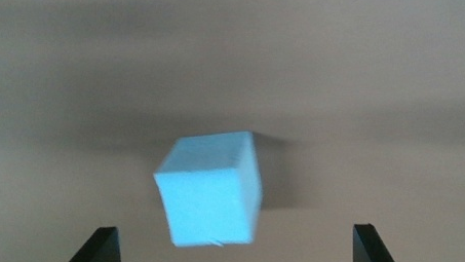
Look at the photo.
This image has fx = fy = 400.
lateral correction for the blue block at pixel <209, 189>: Left: 2.3 cm.
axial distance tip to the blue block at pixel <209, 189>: 9.2 cm.
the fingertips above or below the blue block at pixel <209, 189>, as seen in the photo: Below.
